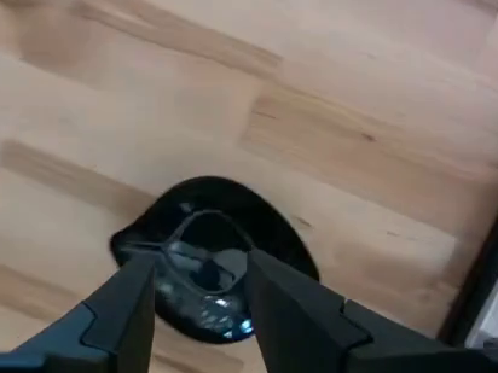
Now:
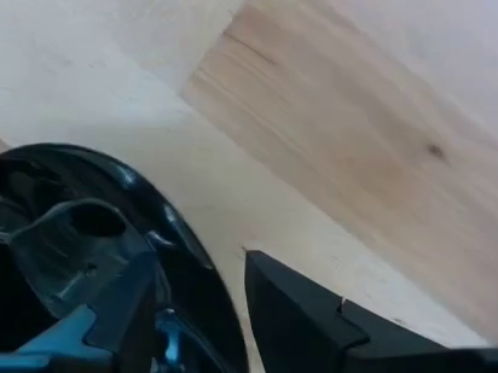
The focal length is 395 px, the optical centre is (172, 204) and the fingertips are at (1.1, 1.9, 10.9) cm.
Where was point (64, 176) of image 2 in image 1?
[193, 198]
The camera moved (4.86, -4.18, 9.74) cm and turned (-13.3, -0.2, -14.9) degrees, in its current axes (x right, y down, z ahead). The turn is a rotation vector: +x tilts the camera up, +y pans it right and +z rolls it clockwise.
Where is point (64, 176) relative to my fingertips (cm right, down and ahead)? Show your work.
Same point in image 1: (193, 198)
Lens distortion: small
Corrected for the turn = (193, 198) rotated by (13.3, 0.2, 14.9) degrees = (208, 111)
Shift in x = 208 - 64 = 144 px
Pixels from centre = 208 - 172 = 36 px
Depth = (focal length · move right - pixels from centre · move ahead) / shift = (395 · 4.86 - 36 · 9.74) / 144 = (1919.7 - 350.64) / 144 = 1569.06 / 144 = 10.9 cm
Right of the camera = (x - centre x) · depth / focal length = (64 - 172) · 10.9 / 395 = -3.0 cm
Down from the camera = (y - centre y) · depth / focal length = (176 - 204) · 10.9 / 395 = -0.8 cm
From the fingertips = (right, down, depth) - fingertips = (-3.0, -0.8, 10.9) - (1.1, 1.9, 10.9) = (-4.1, -2.7, 0.0) cm
Between the fingers? no
